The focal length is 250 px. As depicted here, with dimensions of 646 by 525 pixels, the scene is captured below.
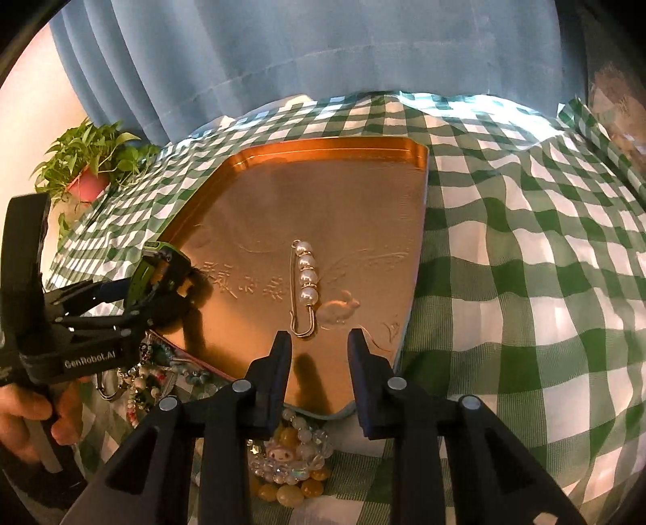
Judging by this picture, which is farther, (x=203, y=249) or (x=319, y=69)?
(x=319, y=69)

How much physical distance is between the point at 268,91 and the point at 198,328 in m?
0.492

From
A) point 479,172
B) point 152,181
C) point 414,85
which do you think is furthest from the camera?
point 152,181

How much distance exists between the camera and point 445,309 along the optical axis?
0.124 m

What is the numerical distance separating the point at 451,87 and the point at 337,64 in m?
0.185

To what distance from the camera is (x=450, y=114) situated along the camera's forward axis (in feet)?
0.913

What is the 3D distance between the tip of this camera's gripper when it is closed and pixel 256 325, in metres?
0.048

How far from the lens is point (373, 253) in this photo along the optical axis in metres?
0.162

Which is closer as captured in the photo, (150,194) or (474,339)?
(474,339)

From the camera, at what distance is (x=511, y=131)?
23.0 cm

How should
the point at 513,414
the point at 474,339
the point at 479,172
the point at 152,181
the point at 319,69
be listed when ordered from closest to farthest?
the point at 513,414 < the point at 474,339 < the point at 479,172 < the point at 319,69 < the point at 152,181

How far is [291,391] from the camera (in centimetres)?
12.1

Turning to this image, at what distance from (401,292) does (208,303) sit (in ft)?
0.447

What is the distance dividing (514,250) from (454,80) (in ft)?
1.009

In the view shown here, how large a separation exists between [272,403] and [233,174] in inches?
11.84

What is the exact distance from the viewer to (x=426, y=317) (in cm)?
12.4

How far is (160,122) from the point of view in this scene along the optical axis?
1.518ft

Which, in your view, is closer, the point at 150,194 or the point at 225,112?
the point at 150,194

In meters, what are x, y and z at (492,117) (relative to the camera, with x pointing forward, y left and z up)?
(0.262, -0.267, 0.244)

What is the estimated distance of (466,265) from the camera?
0.445 ft

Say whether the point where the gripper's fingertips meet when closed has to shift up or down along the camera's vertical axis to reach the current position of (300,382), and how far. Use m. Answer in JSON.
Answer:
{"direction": "down", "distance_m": 0.021}

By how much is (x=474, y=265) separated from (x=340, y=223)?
102 millimetres

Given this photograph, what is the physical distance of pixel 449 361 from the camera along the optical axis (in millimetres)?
106

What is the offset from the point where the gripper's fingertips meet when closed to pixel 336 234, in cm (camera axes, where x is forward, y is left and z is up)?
(5.1, -1.0, 6.5)

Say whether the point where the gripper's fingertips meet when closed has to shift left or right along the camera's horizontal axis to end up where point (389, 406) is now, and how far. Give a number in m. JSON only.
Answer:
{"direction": "right", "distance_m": 0.020}

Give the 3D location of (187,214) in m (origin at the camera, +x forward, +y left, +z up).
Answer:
(0.250, 0.154, 0.068)

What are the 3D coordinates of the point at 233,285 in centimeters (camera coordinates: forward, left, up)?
(17.6, 6.6, -0.9)
